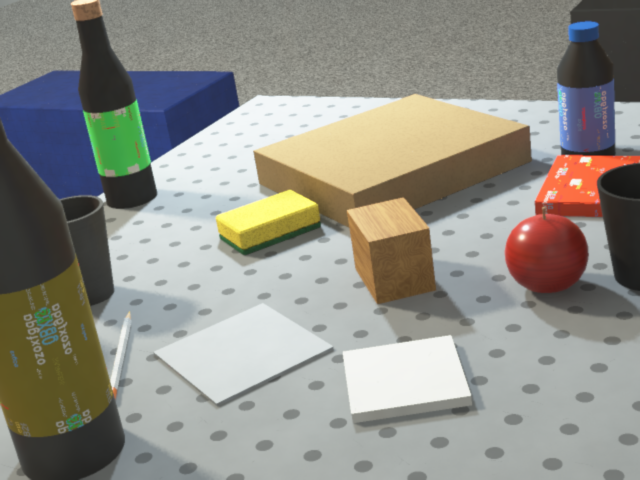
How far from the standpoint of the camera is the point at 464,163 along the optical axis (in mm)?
1070

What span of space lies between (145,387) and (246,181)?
0.427m

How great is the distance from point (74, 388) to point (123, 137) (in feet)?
1.634

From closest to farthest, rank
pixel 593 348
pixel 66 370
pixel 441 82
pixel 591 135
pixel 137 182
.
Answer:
pixel 66 370, pixel 593 348, pixel 591 135, pixel 137 182, pixel 441 82

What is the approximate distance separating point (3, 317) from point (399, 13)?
4.182m

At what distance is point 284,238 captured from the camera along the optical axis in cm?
102.6

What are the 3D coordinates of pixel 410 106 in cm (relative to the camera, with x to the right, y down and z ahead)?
(10.8, -15.9, 122.3)

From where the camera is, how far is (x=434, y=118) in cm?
117.1

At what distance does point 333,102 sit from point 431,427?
2.568 feet

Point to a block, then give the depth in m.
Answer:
(392, 250), 0.865 m

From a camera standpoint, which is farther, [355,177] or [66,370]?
[355,177]

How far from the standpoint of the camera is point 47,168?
304.7 centimetres

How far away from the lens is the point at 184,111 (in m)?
2.817

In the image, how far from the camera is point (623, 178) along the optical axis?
0.858 m

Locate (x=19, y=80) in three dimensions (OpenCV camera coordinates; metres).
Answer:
(-1.331, -0.706, 4.552)

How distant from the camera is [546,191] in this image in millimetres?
1009

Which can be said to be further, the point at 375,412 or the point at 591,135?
the point at 591,135

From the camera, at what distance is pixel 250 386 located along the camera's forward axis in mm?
787
